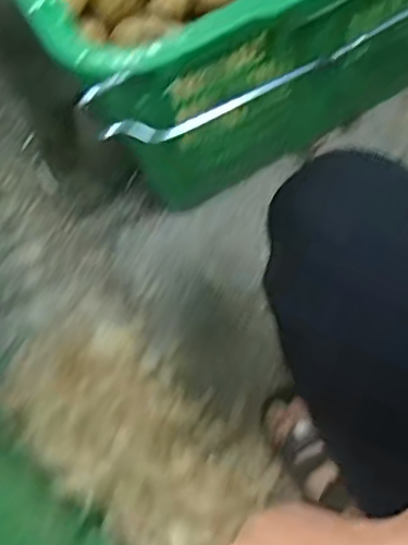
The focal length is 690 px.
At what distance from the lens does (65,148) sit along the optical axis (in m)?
0.87

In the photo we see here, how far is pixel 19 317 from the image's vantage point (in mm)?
836

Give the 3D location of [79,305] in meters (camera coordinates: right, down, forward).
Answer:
(-0.141, 0.035, 0.826)

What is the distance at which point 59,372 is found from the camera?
2.614ft

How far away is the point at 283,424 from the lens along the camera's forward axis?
2.409 feet

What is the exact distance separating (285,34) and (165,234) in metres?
0.30

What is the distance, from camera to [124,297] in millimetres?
830

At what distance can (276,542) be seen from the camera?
13.16 inches

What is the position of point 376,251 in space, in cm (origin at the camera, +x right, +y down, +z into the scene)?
(10.7, -1.3, 42.9)

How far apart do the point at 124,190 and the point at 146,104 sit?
28.9 centimetres

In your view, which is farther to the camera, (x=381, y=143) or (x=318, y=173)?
(x=381, y=143)

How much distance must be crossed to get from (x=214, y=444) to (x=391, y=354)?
34.6cm

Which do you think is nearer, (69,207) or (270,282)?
(270,282)

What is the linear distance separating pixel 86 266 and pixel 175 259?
10.3 centimetres

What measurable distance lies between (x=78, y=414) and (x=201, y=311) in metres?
0.17

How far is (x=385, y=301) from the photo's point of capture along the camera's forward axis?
44.9 cm

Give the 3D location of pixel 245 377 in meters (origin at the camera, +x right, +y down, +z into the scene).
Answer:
(0.048, 0.115, 0.812)

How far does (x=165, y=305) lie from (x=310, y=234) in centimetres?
40.8

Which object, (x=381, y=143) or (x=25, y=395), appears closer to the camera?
(x=25, y=395)

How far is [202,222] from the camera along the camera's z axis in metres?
0.85

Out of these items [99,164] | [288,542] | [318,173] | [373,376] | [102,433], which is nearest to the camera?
[288,542]

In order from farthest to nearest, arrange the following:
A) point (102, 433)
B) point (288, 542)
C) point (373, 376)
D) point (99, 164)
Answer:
point (99, 164) → point (102, 433) → point (373, 376) → point (288, 542)

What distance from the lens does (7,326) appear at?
83.6 cm
